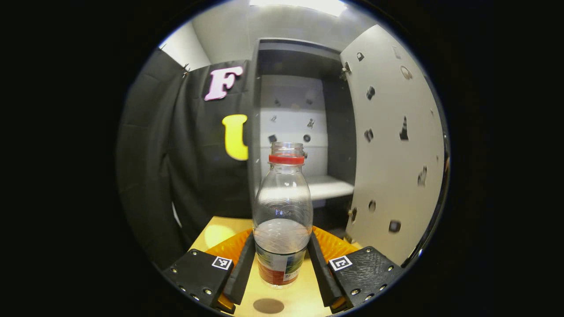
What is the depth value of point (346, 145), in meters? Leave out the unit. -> 0.496
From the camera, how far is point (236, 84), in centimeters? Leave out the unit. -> 85.0
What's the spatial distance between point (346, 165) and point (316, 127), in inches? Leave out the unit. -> 11.1
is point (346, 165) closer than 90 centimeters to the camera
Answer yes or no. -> yes
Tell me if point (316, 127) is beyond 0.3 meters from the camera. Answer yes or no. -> yes
